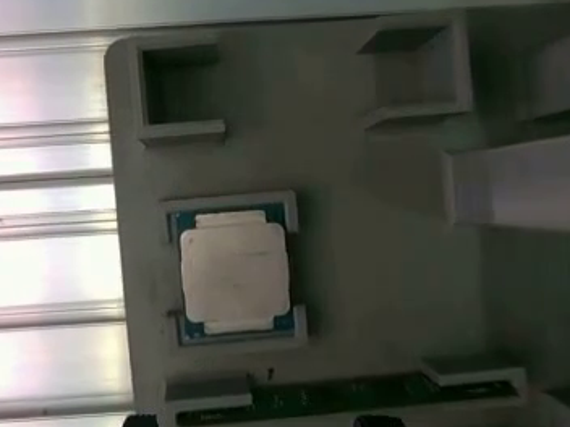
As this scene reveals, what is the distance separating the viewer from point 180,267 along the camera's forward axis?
0.26 m

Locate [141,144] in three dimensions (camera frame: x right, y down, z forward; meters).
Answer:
(-0.061, -0.029, 0.267)

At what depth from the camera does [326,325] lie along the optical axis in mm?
281

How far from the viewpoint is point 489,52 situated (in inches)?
11.24

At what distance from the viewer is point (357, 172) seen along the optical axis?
11.02 inches

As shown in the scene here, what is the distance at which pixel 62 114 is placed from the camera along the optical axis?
0.883 feet

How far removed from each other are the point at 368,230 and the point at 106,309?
0.389ft

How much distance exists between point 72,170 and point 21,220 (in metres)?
0.03

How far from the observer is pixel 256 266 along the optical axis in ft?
0.86

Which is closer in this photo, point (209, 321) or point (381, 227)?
point (209, 321)

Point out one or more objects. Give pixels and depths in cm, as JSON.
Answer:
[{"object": "cpu", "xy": [233, 270], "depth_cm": 26.0}]

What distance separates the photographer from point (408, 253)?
284mm

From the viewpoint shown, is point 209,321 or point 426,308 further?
point 426,308

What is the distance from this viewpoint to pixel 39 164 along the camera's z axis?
10.60 inches

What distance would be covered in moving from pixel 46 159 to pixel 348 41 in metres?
0.14

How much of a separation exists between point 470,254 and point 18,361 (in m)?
0.20

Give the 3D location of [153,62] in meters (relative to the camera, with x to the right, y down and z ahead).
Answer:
(-0.053, -0.060, 0.251)
